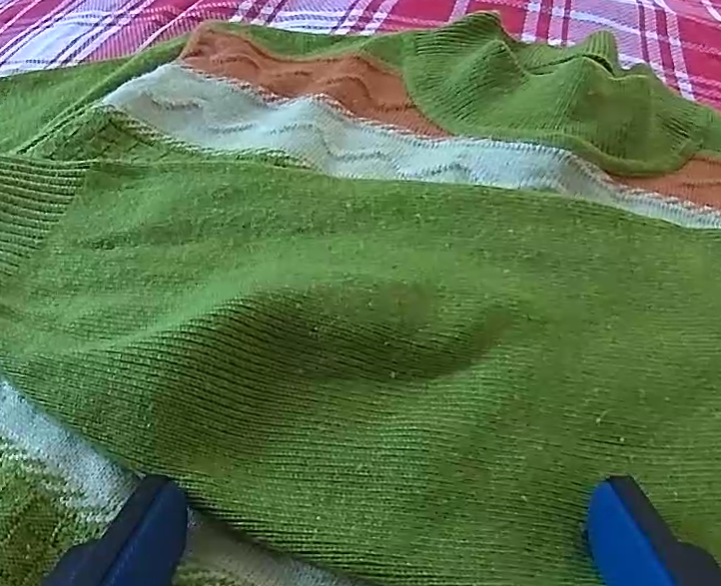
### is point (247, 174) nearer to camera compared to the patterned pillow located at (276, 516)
Not visible

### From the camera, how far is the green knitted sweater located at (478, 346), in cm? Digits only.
13.3

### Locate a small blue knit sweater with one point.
Not in frame

